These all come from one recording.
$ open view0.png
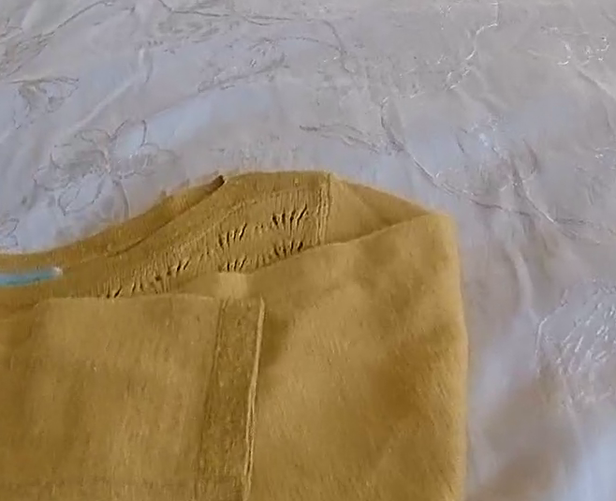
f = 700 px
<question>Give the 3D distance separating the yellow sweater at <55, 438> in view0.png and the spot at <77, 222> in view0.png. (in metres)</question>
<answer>0.126 m</answer>
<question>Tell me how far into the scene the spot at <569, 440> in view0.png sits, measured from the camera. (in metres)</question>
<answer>0.235 m</answer>
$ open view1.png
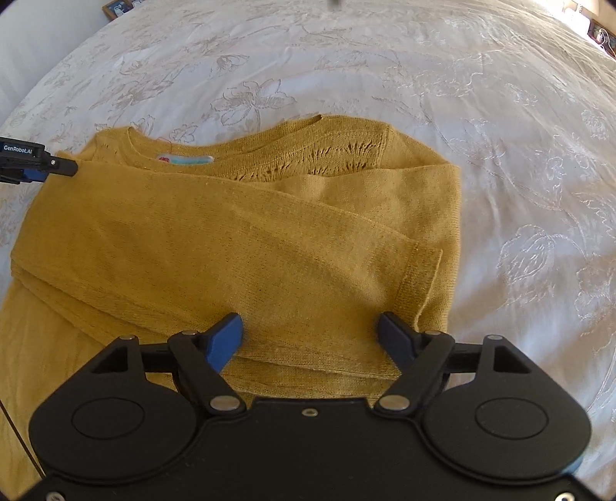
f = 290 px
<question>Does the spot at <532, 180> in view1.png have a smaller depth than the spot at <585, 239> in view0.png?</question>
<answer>yes</answer>
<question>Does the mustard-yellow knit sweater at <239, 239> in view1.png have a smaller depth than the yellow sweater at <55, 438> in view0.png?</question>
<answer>yes</answer>
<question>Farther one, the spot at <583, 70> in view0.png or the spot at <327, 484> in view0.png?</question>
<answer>the spot at <583, 70> in view0.png</answer>
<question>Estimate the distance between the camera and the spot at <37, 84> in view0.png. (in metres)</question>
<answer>0.428 m</answer>
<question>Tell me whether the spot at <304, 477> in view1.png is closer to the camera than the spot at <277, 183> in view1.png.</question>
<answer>yes</answer>
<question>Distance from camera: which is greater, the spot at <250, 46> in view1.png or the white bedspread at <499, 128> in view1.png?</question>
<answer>the spot at <250, 46> in view1.png</answer>
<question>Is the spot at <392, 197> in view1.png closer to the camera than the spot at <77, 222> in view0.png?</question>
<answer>yes</answer>
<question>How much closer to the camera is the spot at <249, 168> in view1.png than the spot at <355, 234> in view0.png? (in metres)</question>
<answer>0.115 m</answer>
